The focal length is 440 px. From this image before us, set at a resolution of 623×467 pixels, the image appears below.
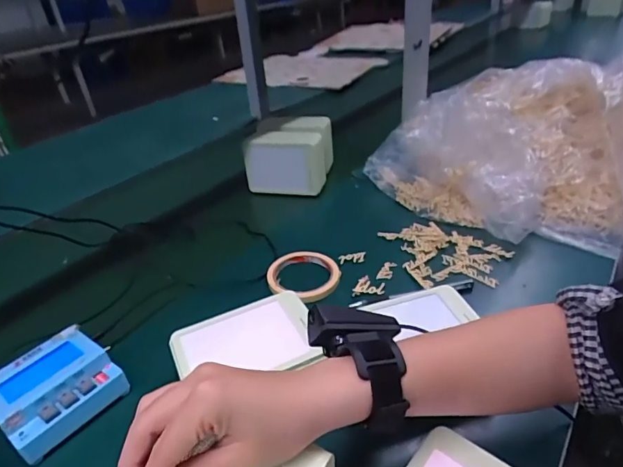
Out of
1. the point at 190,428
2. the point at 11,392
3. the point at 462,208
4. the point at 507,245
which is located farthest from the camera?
the point at 462,208

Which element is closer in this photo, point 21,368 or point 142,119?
point 21,368

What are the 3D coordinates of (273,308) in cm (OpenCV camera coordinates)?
(-4.0, 7.9, 46.9)

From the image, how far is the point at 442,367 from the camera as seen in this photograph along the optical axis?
0.310 meters

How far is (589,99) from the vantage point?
0.801 meters

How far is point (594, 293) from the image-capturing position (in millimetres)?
301

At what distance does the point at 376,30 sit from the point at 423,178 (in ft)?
4.930

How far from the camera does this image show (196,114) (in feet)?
4.289

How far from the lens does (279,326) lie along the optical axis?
1.486 ft

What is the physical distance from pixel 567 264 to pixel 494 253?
9.2cm

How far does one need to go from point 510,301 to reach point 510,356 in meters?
0.258

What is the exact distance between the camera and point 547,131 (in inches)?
29.68

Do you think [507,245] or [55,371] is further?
[507,245]

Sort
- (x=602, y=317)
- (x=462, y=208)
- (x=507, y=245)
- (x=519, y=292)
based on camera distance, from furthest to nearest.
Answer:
(x=462, y=208) > (x=507, y=245) > (x=519, y=292) > (x=602, y=317)

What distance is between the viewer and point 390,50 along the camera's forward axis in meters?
1.872

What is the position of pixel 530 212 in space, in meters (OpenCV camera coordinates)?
(0.311, -0.030, 0.619)

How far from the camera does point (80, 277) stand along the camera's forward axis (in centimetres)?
61.5

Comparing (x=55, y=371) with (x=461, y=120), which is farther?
(x=461, y=120)

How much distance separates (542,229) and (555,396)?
0.371 metres

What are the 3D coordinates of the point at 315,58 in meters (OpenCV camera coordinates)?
(0.018, -0.777, 1.956)

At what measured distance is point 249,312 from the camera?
1.526 feet

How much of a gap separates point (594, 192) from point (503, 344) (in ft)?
1.504

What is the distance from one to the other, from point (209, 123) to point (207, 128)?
0.052 feet
